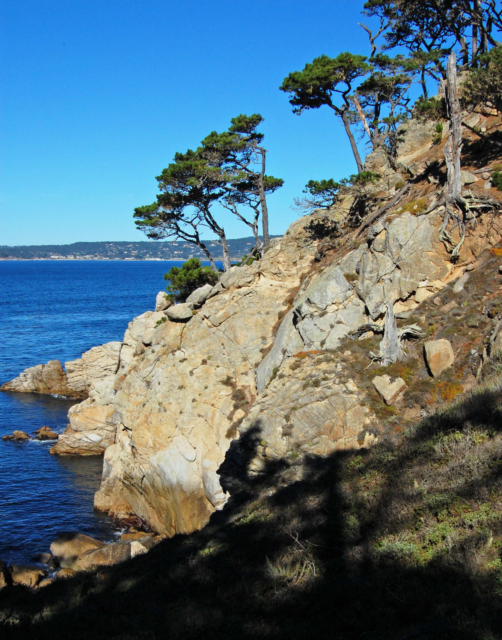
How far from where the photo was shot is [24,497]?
84.1 ft

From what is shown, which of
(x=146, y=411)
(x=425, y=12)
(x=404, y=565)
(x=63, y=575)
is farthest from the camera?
(x=425, y=12)

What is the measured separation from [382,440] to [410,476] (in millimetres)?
4285

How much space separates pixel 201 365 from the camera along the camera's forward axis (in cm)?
2298

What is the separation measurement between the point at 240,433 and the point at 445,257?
36.1 feet

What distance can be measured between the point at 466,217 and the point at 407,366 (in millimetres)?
6968

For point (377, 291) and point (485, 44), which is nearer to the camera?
point (377, 291)

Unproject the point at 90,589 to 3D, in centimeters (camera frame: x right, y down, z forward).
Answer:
(-364, 613, 1008)

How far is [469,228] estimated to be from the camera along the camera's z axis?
18.2 m

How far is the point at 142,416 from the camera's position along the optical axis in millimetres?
23406

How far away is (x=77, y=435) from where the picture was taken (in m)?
31.9

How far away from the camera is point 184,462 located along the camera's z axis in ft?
69.2

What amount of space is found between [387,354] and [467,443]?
7523mm

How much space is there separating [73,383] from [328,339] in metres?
31.7

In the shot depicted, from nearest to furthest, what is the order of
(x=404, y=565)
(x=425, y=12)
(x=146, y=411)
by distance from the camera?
(x=404, y=565) < (x=146, y=411) < (x=425, y=12)

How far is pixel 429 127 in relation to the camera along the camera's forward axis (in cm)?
2548

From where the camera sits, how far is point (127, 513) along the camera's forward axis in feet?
80.3

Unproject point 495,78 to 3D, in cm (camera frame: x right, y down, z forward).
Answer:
(985, -975, 1789)

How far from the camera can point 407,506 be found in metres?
8.48

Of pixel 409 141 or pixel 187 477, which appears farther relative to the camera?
pixel 409 141

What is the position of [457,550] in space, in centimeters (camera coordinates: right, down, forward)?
(330, 368, 707)

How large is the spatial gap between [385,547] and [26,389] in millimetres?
42978

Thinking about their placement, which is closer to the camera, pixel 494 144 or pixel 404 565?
pixel 404 565
